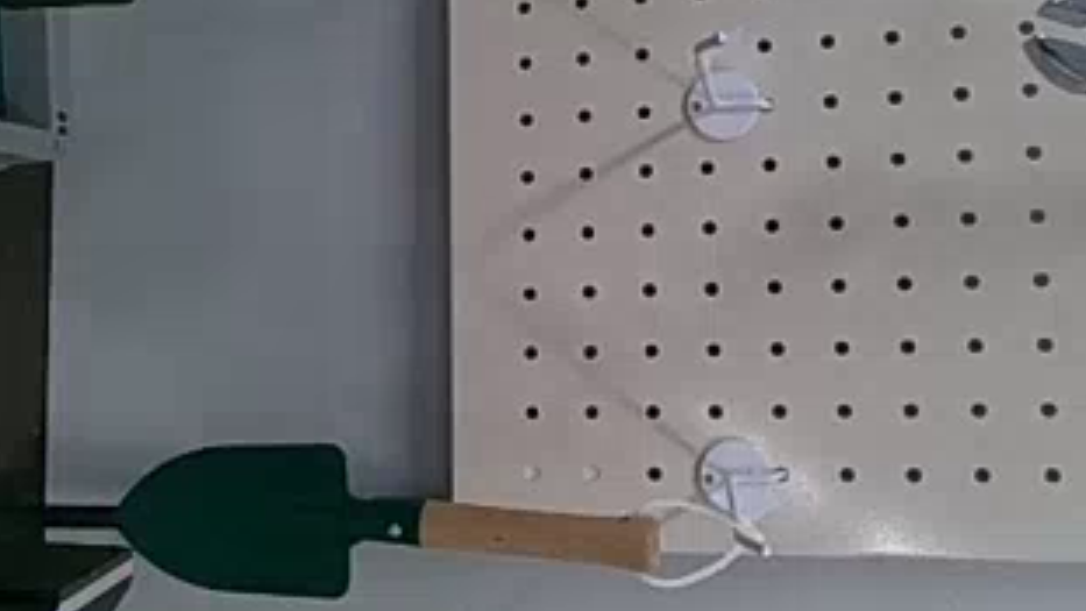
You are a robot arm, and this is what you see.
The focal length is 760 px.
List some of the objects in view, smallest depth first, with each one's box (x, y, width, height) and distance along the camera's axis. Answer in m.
- white hook: [698, 436, 91, 84], 0.350 m
- white hook: [684, 31, 91, 109], 0.360 m

